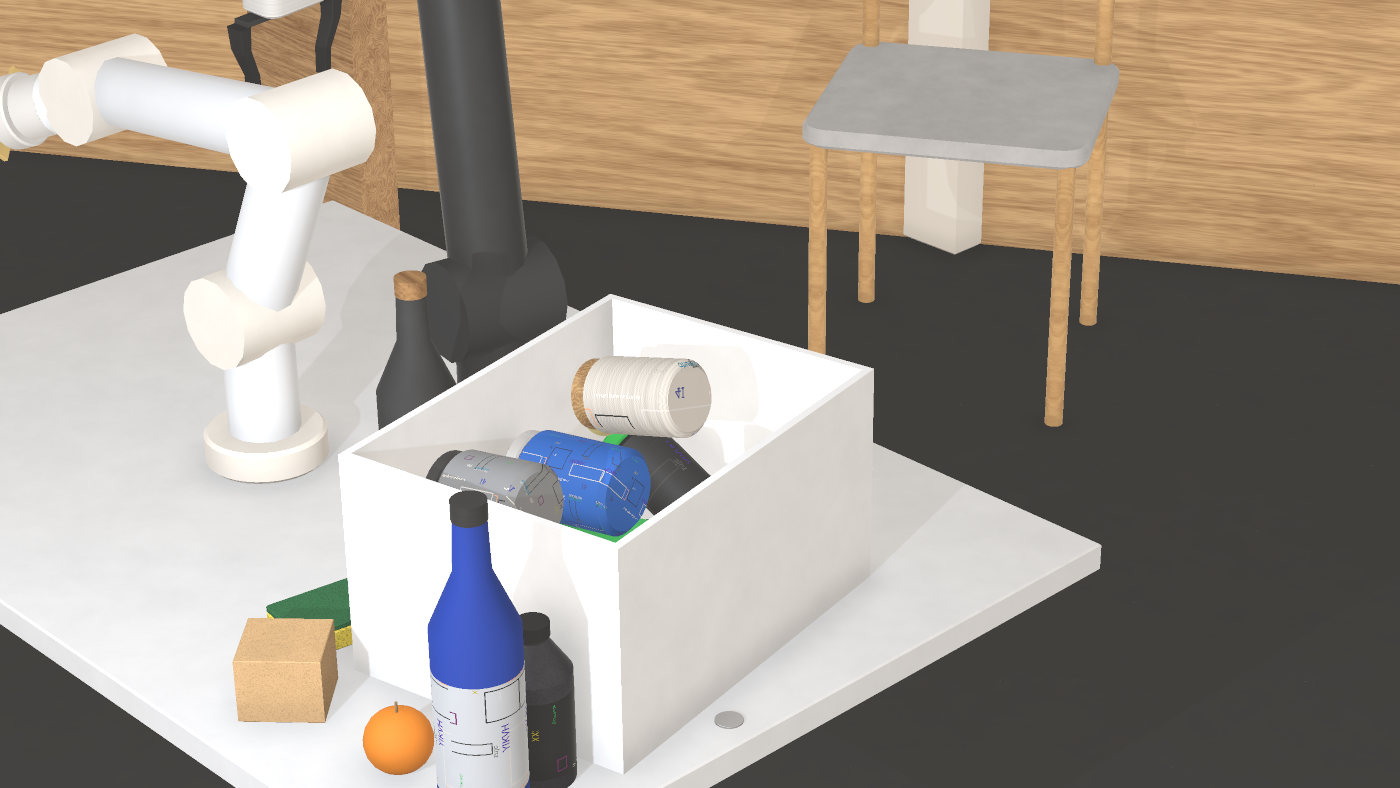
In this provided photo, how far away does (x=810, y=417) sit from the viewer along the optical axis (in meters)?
2.513

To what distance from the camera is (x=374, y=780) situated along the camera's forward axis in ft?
7.847

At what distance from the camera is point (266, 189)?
8.753 ft

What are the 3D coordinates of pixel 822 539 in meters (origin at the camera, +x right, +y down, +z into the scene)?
(0.112, 0.133, 2.590)

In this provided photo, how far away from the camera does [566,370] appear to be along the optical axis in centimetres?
269.9

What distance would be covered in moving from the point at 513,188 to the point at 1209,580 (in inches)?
62.67

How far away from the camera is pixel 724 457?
2728mm

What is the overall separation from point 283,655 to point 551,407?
0.390m

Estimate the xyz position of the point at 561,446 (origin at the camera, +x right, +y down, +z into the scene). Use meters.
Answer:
(-0.126, 0.048, 2.567)

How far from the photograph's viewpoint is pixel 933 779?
354.2 cm

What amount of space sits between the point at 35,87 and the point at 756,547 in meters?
1.050

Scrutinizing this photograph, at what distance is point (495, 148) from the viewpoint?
2716 millimetres

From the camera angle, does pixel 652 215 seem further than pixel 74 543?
Yes

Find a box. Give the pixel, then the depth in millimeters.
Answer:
[285, 670], 2448 millimeters

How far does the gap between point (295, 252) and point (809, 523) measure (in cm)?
58.9

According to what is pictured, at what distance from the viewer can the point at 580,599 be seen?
92.30 inches

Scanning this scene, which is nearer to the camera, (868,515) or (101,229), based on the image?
(868,515)

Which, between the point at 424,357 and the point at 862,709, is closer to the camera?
the point at 424,357

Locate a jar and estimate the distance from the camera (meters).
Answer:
(642, 396), 2.547 meters
